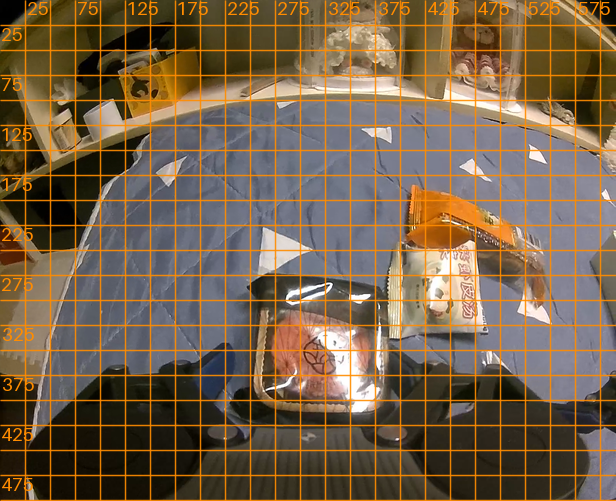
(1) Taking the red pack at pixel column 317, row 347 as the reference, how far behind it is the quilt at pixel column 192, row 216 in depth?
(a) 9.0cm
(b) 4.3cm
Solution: (a) 9.0cm
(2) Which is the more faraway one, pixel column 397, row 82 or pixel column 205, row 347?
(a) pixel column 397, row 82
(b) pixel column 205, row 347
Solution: (a) pixel column 397, row 82
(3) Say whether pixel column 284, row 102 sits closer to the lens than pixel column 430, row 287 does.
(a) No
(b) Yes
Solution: (a) No
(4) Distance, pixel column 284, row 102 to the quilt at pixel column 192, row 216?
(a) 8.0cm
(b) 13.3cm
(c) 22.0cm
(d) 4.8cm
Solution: (c) 22.0cm
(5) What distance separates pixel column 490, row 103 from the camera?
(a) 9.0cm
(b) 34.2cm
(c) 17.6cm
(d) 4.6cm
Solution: (b) 34.2cm
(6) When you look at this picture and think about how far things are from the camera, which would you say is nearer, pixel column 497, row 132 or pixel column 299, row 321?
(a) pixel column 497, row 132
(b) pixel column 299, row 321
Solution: (b) pixel column 299, row 321
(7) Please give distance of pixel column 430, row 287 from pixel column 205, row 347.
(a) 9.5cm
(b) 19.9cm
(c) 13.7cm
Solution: (c) 13.7cm
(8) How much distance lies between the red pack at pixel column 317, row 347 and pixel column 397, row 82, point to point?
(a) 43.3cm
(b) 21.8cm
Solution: (a) 43.3cm
